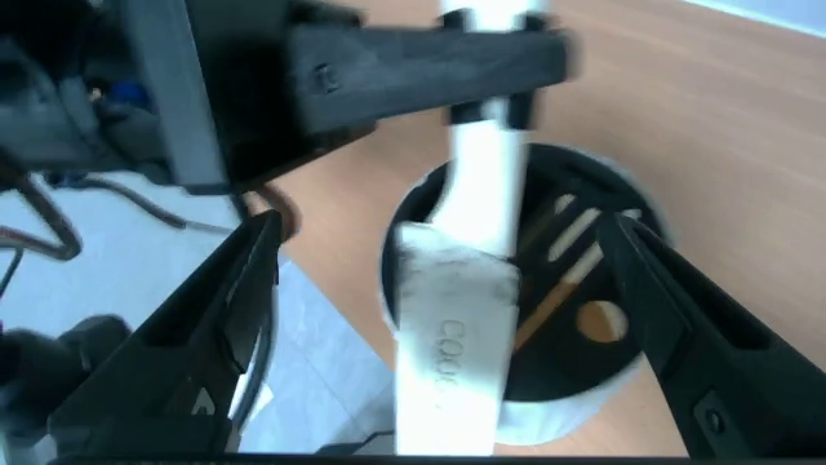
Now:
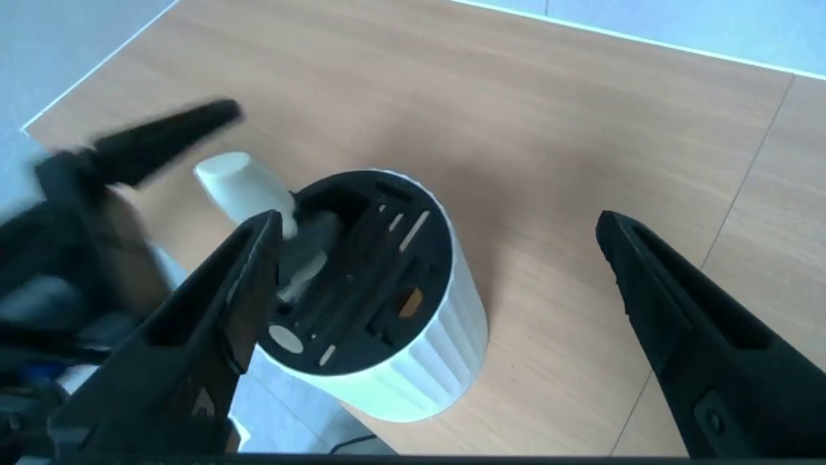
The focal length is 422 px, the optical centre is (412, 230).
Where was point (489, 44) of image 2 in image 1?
[632, 27]
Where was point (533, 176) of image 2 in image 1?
[680, 184]
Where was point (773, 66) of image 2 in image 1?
out of view
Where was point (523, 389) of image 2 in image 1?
[655, 437]
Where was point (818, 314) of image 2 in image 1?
out of view
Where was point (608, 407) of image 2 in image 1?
out of view
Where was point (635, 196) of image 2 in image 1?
[816, 228]
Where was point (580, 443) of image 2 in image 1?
out of view
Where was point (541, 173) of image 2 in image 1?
[690, 183]
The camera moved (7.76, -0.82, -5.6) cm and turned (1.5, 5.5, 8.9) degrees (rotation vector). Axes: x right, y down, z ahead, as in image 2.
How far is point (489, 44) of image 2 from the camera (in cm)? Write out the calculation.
Same point in image 1: (632, 27)
Lens distortion: small
With the camera's turn undone = (632, 27) rotated by (-1.5, -5.5, -8.9) degrees = (550, 21)
Parallax in x = 550 − 489 = 61 px
Pixels from centre = 550 − 412 = 138 px
Depth = (focal length × move right − pixels from centre × move ahead) ÷ parallax = (422 × 7.76 − 138 × (-5.6)) ÷ 61 = (3274.72 − (-772.8)) ÷ 61 = 4047.52 ÷ 61 = 66.4 cm
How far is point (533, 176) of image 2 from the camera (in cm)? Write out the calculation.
Same point in image 1: (680, 184)
Lens distortion: small
With the camera's turn undone = (680, 184) rotated by (-1.5, -5.5, -8.9) degrees = (617, 162)
Parallax in x = 617 − 533 = 84 px
Pixels from centre = 617 − 412 = 205 px
Depth = (focal length × move right − pixels from centre × move ahead) ÷ parallax = (422 × 7.76 − 205 × (-5.6)) ÷ 84 = (3274.72 − (-1148)) ÷ 84 = 4422.72 ÷ 84 = 52.7 cm
